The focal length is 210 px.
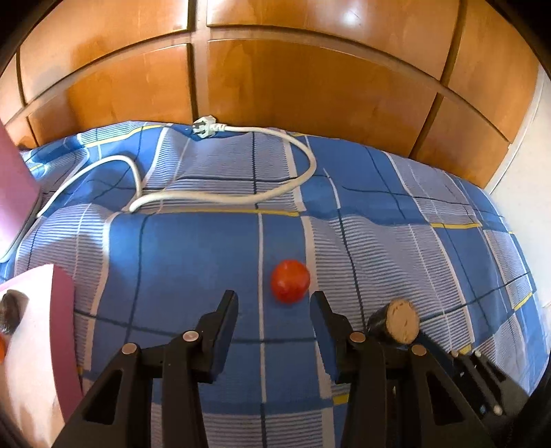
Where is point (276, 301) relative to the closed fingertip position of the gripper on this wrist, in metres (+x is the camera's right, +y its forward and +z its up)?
(0.002, 0.014, -0.008)

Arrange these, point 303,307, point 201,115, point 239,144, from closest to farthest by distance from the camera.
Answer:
point 303,307 < point 239,144 < point 201,115

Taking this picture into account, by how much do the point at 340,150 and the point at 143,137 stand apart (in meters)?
0.272

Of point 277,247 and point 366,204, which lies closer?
point 277,247

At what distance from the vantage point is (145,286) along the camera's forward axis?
0.439 feet

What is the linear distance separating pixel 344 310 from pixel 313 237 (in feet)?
0.211

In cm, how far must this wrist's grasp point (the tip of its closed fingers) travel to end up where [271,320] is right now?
2.1

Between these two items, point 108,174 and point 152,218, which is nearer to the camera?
point 152,218

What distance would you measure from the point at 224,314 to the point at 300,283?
5.9 centimetres

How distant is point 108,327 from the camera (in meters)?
0.110

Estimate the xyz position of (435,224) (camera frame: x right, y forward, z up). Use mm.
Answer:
(207, 212, 20)

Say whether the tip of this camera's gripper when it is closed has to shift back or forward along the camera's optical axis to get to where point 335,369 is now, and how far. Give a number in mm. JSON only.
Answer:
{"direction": "back", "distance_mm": 66}

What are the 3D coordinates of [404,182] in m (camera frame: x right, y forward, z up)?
(0.184, 0.249, 0.080)

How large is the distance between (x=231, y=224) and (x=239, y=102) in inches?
7.69

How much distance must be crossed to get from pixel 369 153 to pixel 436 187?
0.444ft

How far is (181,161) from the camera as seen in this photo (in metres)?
0.216

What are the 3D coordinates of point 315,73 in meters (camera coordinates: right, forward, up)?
(0.057, 0.215, 0.223)

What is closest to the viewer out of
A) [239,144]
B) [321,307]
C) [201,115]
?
[321,307]

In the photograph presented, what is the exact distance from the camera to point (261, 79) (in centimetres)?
22.1

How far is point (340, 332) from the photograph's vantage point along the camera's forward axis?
8.0 cm

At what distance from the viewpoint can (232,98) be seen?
23.9 cm

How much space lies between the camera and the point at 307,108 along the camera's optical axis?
0.849 feet

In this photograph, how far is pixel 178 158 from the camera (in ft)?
0.708

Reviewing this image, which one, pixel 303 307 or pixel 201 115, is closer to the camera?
pixel 303 307

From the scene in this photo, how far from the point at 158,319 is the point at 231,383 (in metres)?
0.065

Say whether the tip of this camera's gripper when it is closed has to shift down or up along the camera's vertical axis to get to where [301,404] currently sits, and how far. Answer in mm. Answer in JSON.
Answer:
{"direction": "down", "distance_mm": 69}

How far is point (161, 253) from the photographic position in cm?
14.4
